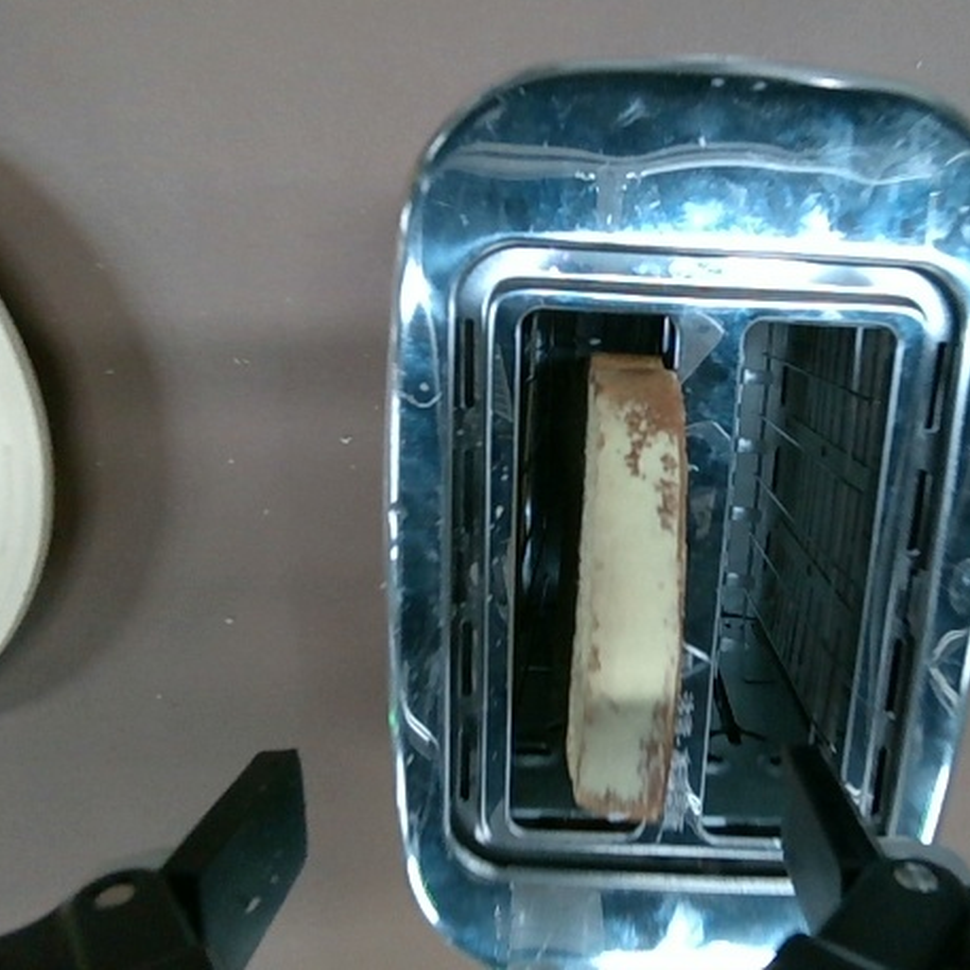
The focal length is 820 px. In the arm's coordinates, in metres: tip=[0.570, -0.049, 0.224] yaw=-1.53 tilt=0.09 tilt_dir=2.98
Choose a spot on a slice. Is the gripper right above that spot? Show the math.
Slice: pixel (631, 546)
Spot straight below the gripper: (563, 607)
Error right in the picture: about 0.018 m
Error up in the picture: about 0.043 m
Picture right, in the arm's axes = (cos(yaw), sin(yaw)) = (cos(-1.53), sin(-1.53)) = (0.041, -0.999)
Picture up, in the arm's axes = (-sin(yaw), cos(yaw)) = (0.999, 0.041)
Move = error right * picture right + error up * picture up = 0.018 * (0.041, -0.999) + 0.043 * (0.999, 0.041) = (0.044, -0.016) m
Target = tip + move = (0.570, -0.049) + (0.044, -0.016) = (0.614, -0.065) m
Length of the move = sqrt(0.044^2 + (-0.016)^2) = 0.047 m
Lined up (within 0.02 m)? 0.047 >= 0.02, so no
